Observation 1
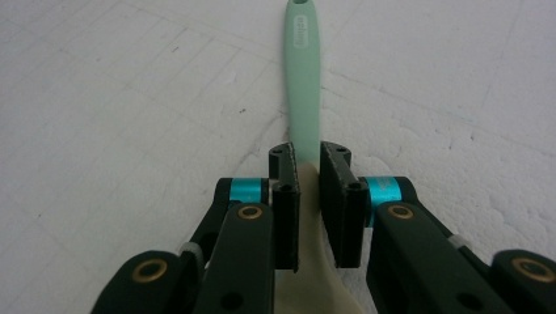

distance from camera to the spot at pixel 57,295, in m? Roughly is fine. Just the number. 0.10
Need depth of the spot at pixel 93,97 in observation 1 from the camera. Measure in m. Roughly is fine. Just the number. 0.15
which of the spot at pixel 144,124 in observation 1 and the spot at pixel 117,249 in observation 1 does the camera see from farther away spot at pixel 144,124 in observation 1
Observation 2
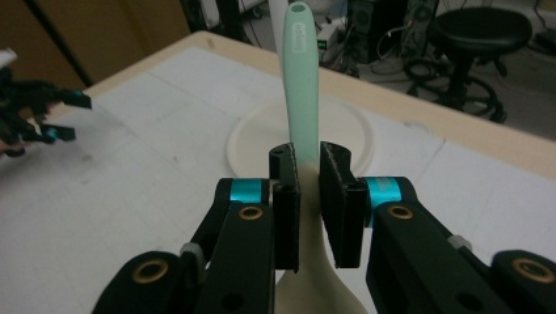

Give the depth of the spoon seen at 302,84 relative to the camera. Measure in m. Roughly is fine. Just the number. 0.12
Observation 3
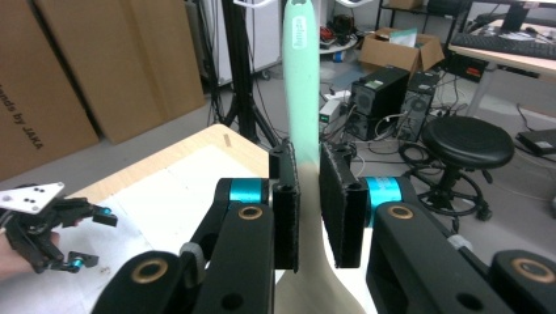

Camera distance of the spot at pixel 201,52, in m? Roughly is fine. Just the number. 2.24
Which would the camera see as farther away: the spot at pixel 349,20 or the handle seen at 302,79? spot at pixel 349,20
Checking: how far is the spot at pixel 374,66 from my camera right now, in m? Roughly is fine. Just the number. 2.62
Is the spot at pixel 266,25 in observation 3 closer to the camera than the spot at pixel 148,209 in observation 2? No.
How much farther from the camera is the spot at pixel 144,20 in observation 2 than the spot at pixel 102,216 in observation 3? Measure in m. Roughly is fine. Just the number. 1.37
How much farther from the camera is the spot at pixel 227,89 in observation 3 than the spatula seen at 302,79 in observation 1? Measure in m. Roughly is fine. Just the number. 2.31
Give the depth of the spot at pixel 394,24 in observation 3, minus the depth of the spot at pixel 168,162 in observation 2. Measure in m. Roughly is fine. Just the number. 2.61
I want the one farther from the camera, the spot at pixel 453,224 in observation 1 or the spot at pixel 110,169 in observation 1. spot at pixel 110,169 in observation 1
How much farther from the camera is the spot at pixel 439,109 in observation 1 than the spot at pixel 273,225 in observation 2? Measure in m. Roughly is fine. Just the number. 0.06
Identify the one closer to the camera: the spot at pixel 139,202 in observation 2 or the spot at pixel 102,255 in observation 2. spot at pixel 102,255 in observation 2
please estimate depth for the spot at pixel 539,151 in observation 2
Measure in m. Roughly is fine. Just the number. 0.36
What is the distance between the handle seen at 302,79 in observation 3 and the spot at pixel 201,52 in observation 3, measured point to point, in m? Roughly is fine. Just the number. 2.34
